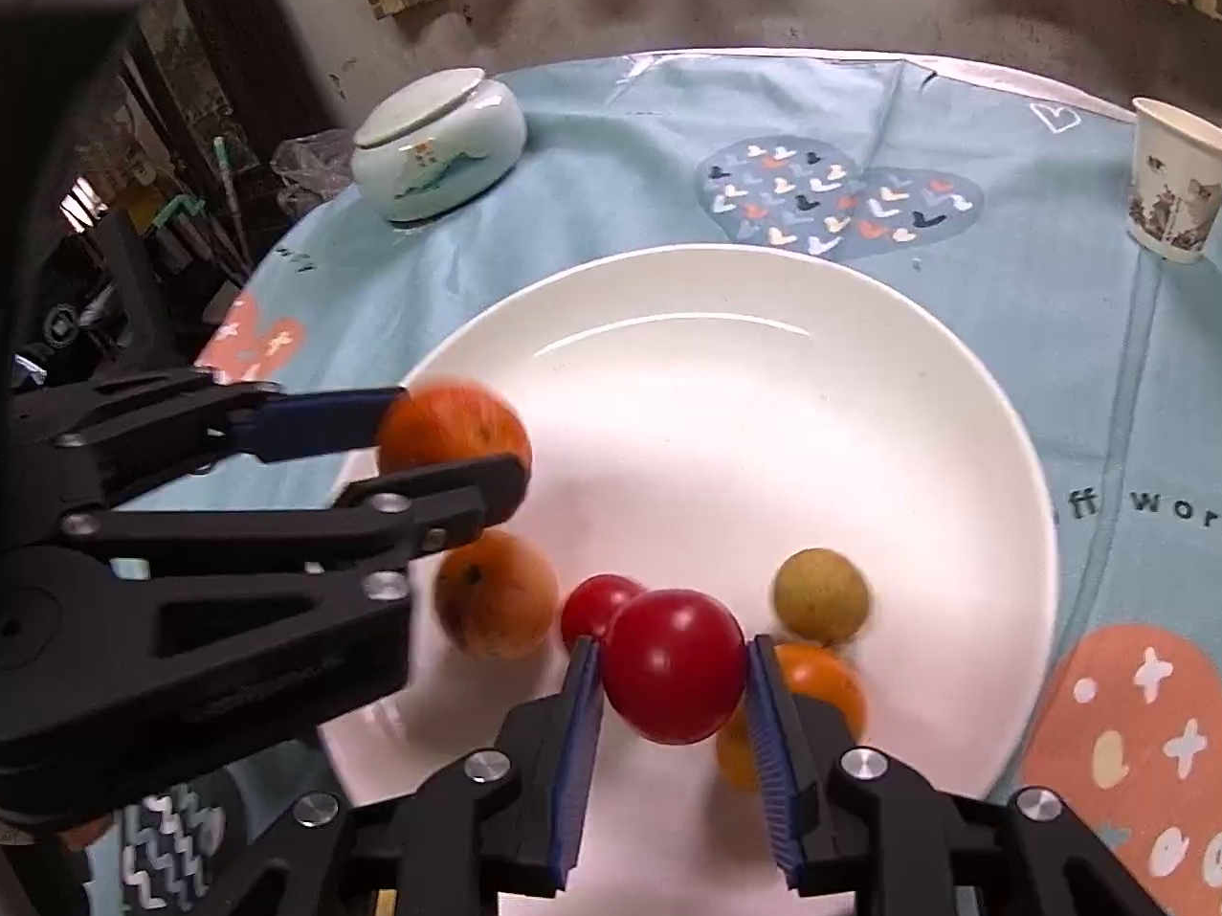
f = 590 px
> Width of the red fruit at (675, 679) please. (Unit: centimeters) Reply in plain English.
The width across the red fruit at (675, 679) works out to 2.9 cm.
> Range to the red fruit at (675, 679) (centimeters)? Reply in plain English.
From the viewpoint of this photo, the red fruit at (675, 679) is 10.9 cm away.
